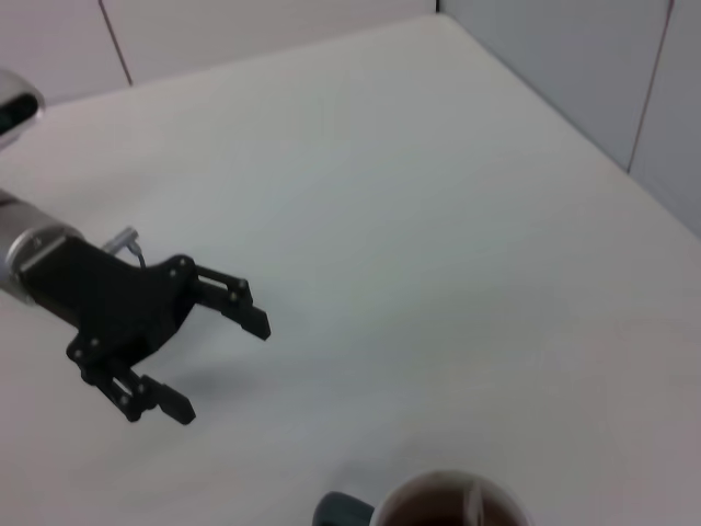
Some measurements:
### I'd like to know which is nearer the camera: the spot at pixel column 528, row 130 or the spot at pixel column 116, row 509.
[a] the spot at pixel column 528, row 130
[b] the spot at pixel column 116, row 509
b

### Judge whether the spot at pixel column 444, row 133 lies more than 42 inches away from the camera.
[a] Yes
[b] No
b

### Which is farther from the spot the photo was taken from, the spot at pixel column 77, row 73 or the spot at pixel column 532, row 319?
[a] the spot at pixel column 77, row 73
[b] the spot at pixel column 532, row 319
a

